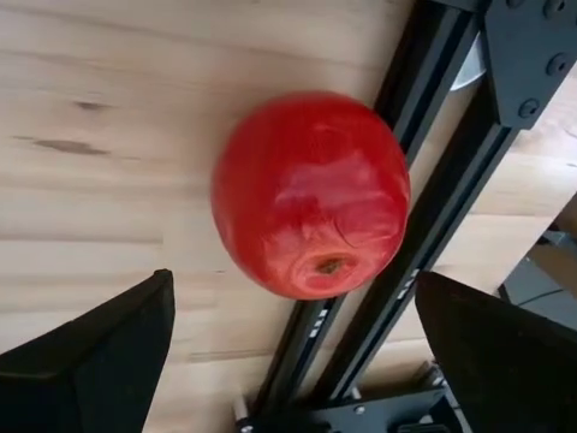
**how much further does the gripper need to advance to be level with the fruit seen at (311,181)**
0.027 m

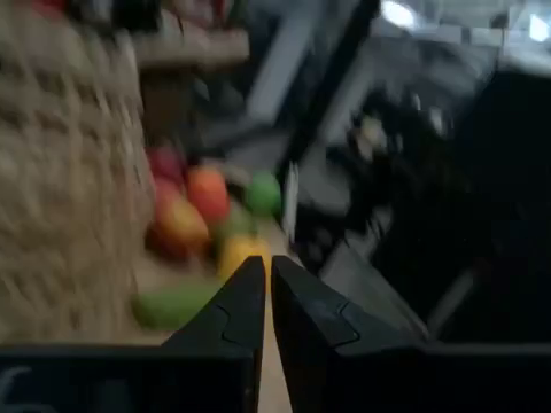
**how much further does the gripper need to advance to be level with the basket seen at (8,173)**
0.082 m

